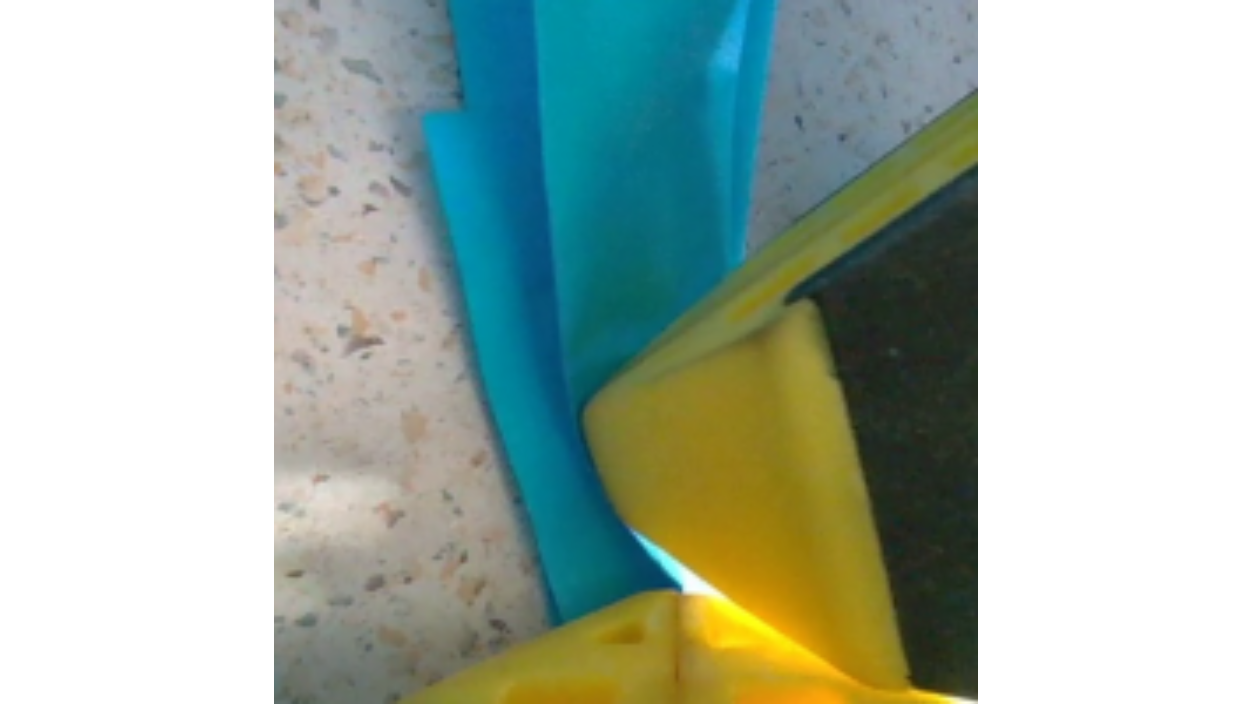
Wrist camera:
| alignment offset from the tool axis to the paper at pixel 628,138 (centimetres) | left 0.7 / up 5.2 |
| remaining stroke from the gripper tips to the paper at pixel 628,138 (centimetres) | 3.4 |
